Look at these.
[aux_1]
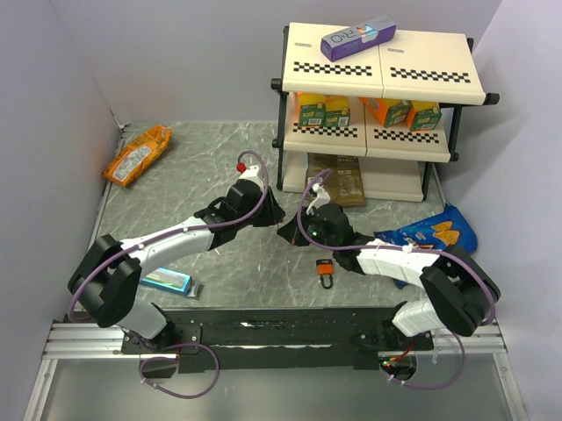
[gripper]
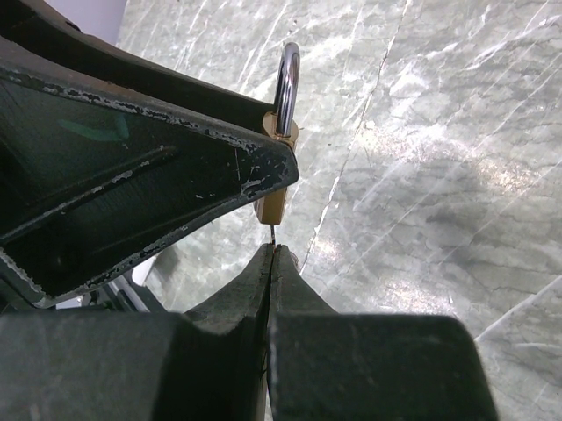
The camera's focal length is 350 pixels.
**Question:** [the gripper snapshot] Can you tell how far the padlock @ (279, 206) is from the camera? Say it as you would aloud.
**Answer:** One hundred eighteen millimetres

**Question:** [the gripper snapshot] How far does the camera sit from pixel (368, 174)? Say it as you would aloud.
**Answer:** Two hundred thirty-seven millimetres

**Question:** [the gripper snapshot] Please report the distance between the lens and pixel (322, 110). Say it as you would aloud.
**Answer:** Two hundred sixty-nine millimetres

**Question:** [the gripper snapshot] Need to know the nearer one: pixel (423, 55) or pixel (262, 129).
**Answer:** Pixel (262, 129)

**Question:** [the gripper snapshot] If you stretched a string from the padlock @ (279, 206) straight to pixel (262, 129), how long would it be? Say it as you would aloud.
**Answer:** Twenty-nine millimetres

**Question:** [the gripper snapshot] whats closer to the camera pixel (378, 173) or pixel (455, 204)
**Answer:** Pixel (455, 204)

